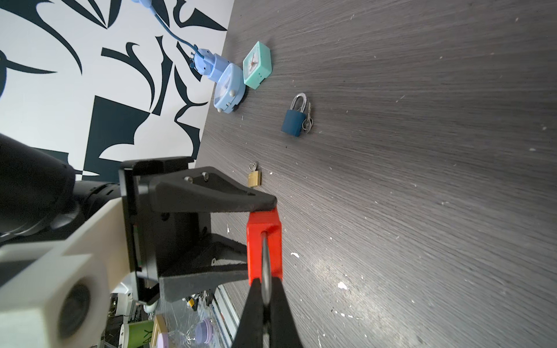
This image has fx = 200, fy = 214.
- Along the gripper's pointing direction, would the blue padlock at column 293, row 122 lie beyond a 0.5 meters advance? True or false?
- False.
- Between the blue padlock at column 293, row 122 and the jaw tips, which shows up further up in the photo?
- The blue padlock at column 293, row 122.
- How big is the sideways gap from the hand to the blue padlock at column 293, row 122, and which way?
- Right by 1.8 inches.
